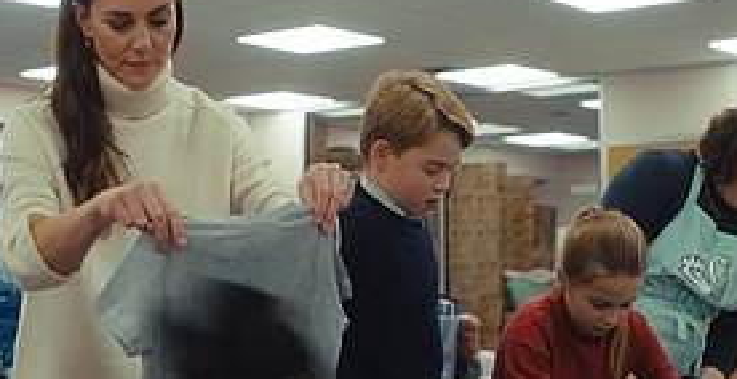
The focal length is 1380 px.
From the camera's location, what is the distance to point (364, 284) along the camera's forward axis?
1748mm

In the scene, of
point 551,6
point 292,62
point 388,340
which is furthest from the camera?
point 292,62

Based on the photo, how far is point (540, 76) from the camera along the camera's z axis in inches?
331

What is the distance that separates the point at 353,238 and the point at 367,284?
0.20 feet

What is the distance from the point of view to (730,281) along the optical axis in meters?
2.16

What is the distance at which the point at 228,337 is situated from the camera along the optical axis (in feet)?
4.13

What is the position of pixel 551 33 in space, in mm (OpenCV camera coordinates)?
(896, -765, 6940)

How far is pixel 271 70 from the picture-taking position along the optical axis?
7925mm

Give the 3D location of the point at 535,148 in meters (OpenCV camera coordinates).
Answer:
(1.57, -0.39, 13.27)

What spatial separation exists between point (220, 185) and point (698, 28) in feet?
18.8

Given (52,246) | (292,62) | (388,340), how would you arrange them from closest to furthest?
(52,246)
(388,340)
(292,62)

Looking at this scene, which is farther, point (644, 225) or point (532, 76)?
point (532, 76)

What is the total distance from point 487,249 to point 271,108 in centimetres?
204

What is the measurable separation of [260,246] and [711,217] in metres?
1.06

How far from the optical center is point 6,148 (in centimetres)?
135

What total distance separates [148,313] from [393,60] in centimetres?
646

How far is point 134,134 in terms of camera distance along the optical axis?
1.40 metres

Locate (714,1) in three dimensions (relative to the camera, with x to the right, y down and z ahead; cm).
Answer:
(151, -82, 624)

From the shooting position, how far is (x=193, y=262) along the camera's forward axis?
1258mm

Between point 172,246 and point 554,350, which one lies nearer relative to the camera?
point 172,246

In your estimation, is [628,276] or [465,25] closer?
[628,276]

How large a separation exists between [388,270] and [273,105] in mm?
7746

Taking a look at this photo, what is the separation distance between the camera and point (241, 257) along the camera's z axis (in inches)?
51.0
